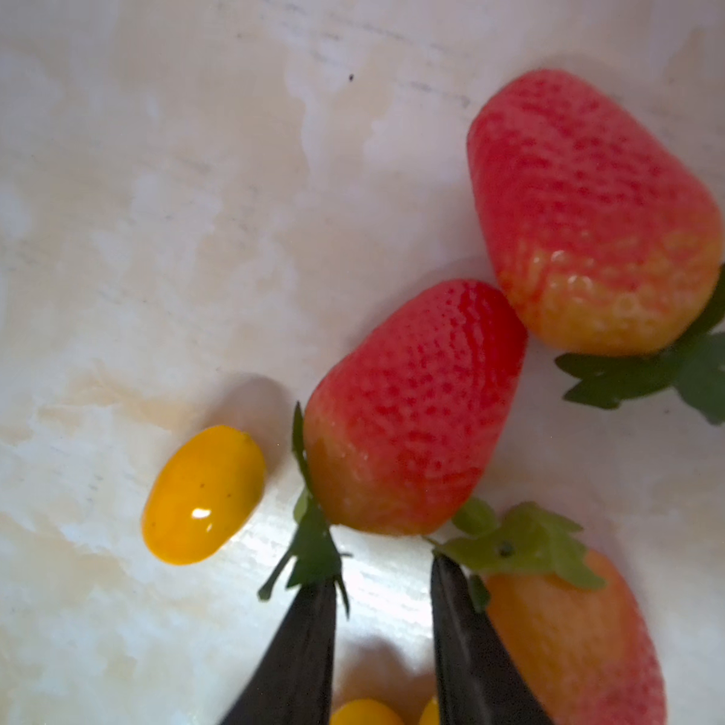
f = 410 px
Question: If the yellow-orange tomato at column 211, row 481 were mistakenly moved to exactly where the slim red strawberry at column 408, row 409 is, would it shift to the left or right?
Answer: right

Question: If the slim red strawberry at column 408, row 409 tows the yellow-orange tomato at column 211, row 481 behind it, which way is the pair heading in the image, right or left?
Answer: right

